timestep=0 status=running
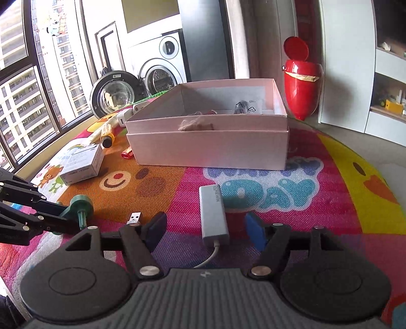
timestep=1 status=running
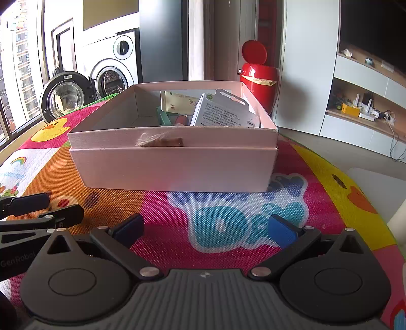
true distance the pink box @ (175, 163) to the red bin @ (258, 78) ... 1032 millimetres.
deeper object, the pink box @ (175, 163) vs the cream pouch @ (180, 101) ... The cream pouch.
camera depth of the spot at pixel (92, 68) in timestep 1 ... 1180 millimetres.
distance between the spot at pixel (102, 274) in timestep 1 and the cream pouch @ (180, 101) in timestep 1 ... 236 millimetres.
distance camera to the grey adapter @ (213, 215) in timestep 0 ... 154 millimetres.
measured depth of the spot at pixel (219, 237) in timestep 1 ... 144 millimetres.
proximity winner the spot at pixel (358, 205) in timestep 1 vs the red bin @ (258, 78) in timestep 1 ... The spot at pixel (358, 205) in timestep 1.
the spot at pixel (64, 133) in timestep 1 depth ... 310 millimetres.
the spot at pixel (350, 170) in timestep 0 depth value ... 196 millimetres.
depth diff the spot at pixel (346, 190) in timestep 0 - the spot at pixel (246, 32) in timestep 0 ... -745 millimetres.
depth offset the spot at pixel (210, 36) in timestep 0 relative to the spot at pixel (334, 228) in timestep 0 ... 867 millimetres.
